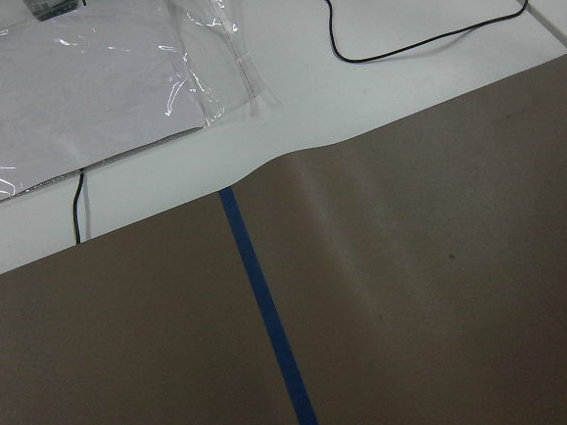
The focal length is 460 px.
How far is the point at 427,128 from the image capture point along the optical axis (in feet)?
1.123

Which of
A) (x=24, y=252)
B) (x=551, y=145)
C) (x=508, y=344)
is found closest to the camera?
(x=508, y=344)

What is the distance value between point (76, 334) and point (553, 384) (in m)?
0.289

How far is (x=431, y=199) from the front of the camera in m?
0.312

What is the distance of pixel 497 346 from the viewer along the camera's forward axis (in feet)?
0.843

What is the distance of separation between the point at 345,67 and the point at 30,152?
0.382 meters

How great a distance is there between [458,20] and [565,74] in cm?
24.4

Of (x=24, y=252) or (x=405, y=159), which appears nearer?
(x=405, y=159)

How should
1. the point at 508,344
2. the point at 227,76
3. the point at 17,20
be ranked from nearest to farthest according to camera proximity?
1. the point at 508,344
2. the point at 227,76
3. the point at 17,20

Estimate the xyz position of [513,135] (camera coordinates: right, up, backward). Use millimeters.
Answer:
(167, 56, -327)

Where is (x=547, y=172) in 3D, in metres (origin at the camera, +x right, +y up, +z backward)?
(0.181, 0.027, -0.308)

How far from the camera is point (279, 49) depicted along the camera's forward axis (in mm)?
574

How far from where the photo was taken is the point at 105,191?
1.631 ft

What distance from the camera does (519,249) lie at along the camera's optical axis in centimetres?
28.4

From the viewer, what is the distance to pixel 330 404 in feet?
0.837

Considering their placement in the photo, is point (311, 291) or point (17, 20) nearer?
point (311, 291)

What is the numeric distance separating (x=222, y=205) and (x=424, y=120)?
16.6 cm

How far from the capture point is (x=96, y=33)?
0.623 metres

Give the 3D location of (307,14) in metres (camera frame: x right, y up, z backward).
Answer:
(0.032, 0.261, -0.601)

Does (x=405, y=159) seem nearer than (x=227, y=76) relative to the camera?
Yes

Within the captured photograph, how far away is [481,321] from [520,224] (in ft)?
0.239

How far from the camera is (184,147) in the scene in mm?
513

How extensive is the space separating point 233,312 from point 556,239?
210 millimetres
